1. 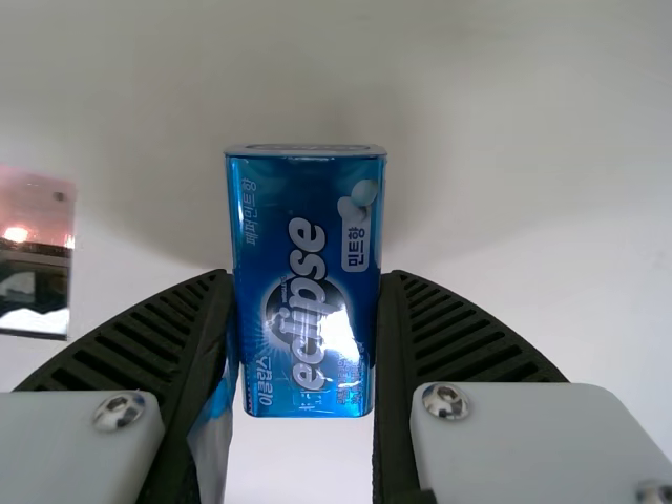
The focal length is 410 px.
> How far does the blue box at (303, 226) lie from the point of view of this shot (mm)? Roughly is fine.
101
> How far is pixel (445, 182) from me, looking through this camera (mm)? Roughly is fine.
144
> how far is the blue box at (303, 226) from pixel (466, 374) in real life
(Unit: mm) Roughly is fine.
50
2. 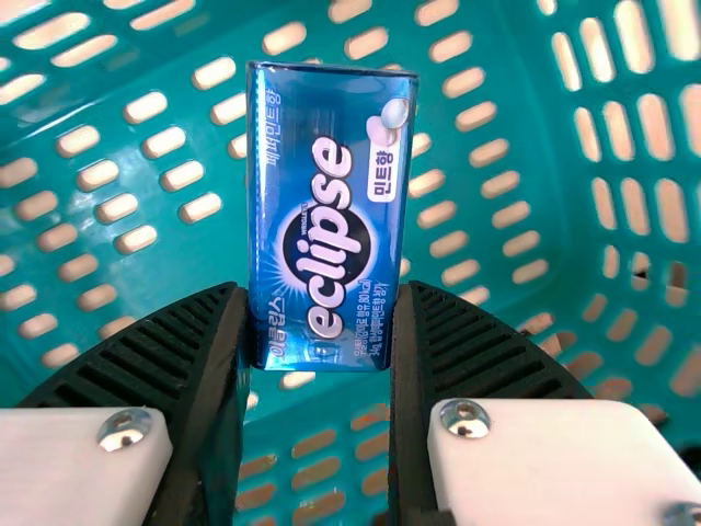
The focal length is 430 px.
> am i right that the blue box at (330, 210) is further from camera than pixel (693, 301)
no
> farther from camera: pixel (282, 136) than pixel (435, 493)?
yes
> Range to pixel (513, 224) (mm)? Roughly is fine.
237
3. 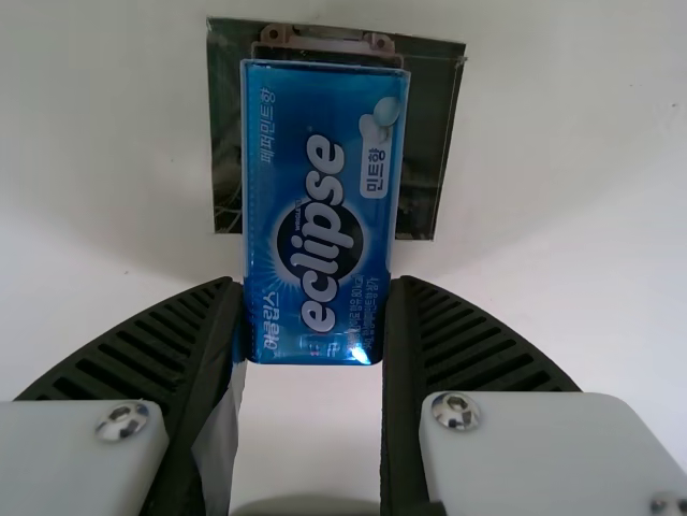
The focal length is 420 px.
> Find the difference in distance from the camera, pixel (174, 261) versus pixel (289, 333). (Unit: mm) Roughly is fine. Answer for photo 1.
29
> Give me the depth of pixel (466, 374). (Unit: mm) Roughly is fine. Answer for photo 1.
82
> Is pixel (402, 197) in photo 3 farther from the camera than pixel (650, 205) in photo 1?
no
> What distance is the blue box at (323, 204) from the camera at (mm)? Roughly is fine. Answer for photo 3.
101
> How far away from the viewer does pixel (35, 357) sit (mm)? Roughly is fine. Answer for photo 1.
143
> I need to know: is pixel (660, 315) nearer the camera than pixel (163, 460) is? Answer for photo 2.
no
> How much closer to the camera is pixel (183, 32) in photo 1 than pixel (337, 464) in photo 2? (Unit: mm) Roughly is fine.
94
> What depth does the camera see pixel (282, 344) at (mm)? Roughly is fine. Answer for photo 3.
112
